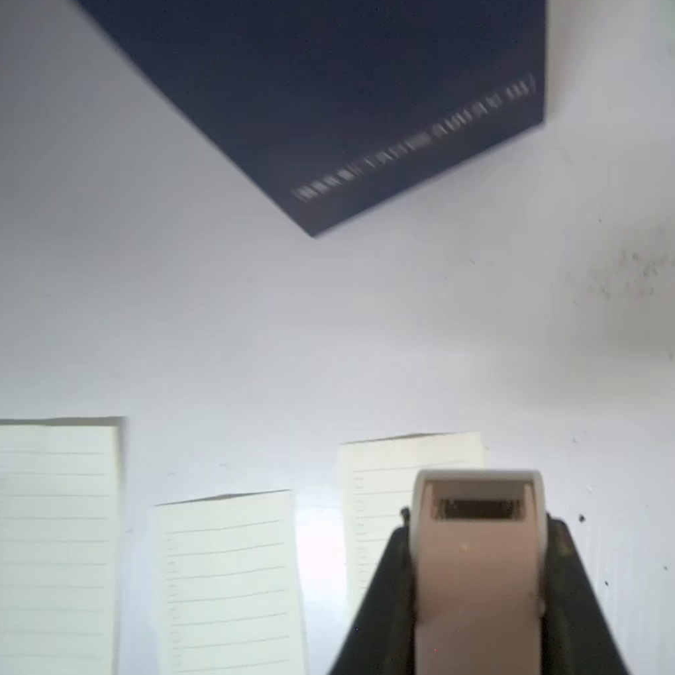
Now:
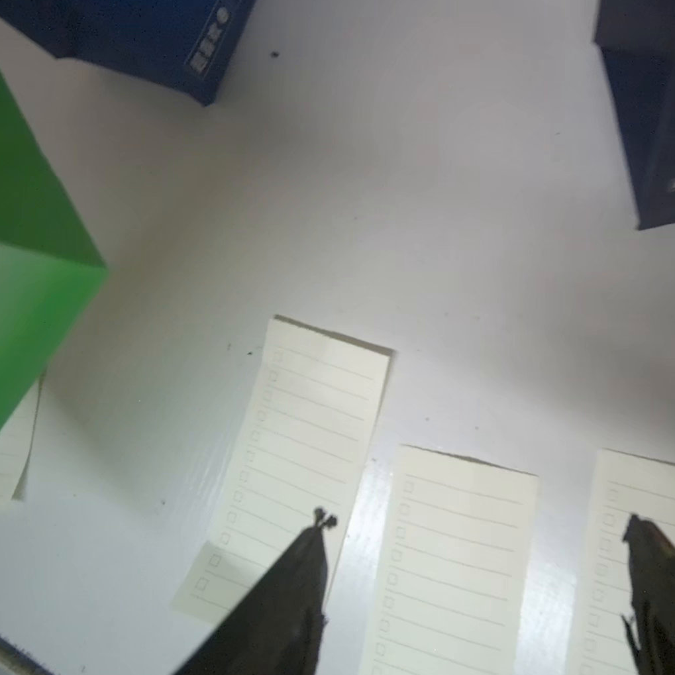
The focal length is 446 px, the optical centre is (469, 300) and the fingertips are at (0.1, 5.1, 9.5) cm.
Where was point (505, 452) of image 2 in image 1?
[255, 478]
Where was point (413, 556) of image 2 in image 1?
[190, 607]
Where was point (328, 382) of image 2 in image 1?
[60, 471]
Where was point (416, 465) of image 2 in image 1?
[173, 520]
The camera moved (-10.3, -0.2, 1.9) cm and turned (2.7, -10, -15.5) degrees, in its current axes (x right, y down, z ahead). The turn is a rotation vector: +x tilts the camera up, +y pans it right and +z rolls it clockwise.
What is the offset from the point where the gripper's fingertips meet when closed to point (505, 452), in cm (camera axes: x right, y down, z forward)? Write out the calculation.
Same point in image 1: (255, 478)
Lens distortion: small
Corrected for the turn = (255, 478) rotated by (-2.7, 10, 15.5) degrees = (302, 438)
Disparity in x = 302 − 505 = -203 px
Pixels from centre = 302 − 469 = -167 px
Depth = (focal length × move right − pixels from centre × move ahead) ÷ disparity = (446 × (-10.3) − (-167) × 1.9) ÷ (-203) = (-4593.8 − (-317.3)) ÷ (-203) = -4276.5 ÷ (-203) = 21.1 cm
Right of the camera ≈ 1.7 cm
Down from the camera ≈ 6.7 cm
Offset = (right, down, depth) − fingertips = (1.7, 6.7, 21.1) − (0.1, 5.1, 9.5) = (1.6, 1.6, 11.6) cm
Between the fingers? no
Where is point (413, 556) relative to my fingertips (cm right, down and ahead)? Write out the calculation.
Same point in image 1: (190, 607)
Lens distortion: small
Corrected for the turn = (190, 607) rotated by (-2.7, 10, 15.5) degrees = (215, 535)
Disparity in x = 215 − 413 = -198 px
Pixels from centre = 215 − 469 = -254 px
Depth = (focal length × move right − pixels from centre × move ahead) ÷ disparity = (446 × (-10.3) − (-254) × 1.9) ÷ (-198) = (-4593.8 − (-482.6)) ÷ (-198) = -4111.2 ÷ (-198) = 20.8 cm
Right of the camera ≈ -2.6 cm
Down from the camera ≈ 11.2 cm
Offset = (right, down, depth) − fingertips = (-2.6, 11.2, 20.8) − (0.1, 5.1, 9.5) = (-2.7, 6.1, 11.3) cm
Between the fingers? no
